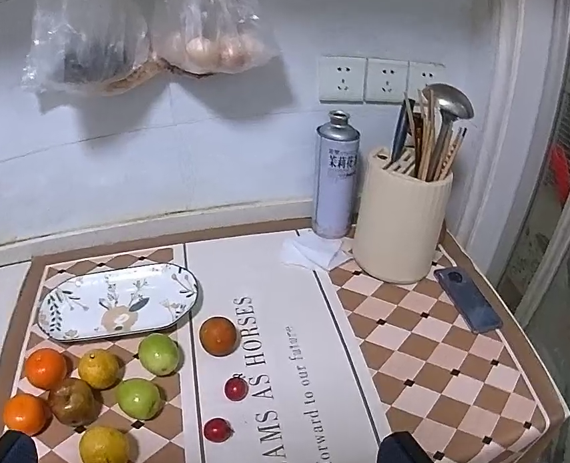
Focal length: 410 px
Q: Estimate depth: the spot at 512,347. No need to be exact. Tell me briefly.
A: About 60 cm from the camera.
Q: Estimate depth: the spot at 379,279. No need to be exact. Tell me briefly.
A: About 72 cm from the camera.
Q: Estimate depth: the spot at 338,243. No need to be exact. Tell me briefly.
A: About 79 cm from the camera.
Q: Estimate depth: the spot at 155,257. No need to be exact. Tell me briefly.
A: About 75 cm from the camera.
